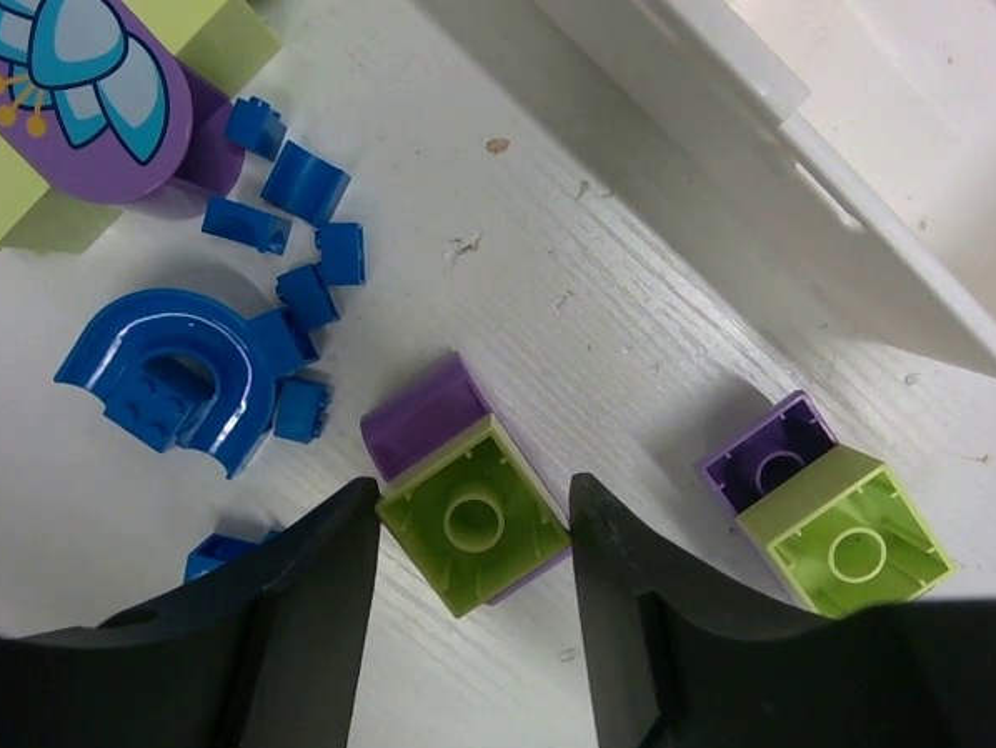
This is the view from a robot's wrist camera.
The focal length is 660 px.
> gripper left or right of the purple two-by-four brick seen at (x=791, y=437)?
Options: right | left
left
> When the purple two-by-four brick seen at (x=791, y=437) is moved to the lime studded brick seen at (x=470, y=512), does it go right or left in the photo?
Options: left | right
left
